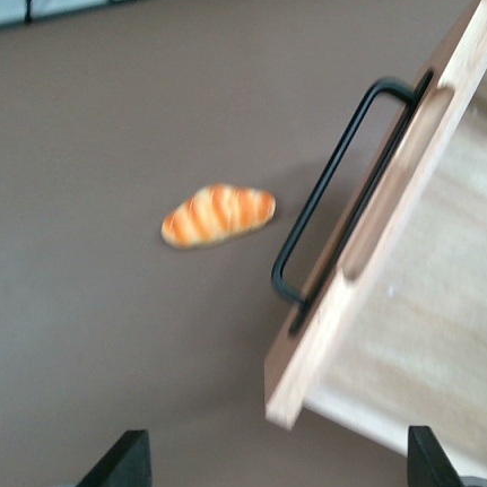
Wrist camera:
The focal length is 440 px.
### Give the pixel coordinates of a handle.
(333, 163)

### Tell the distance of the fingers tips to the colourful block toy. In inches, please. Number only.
not in frame

### Find the toy and give the pixel.
(217, 215)

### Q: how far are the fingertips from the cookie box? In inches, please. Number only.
no cookie box visible

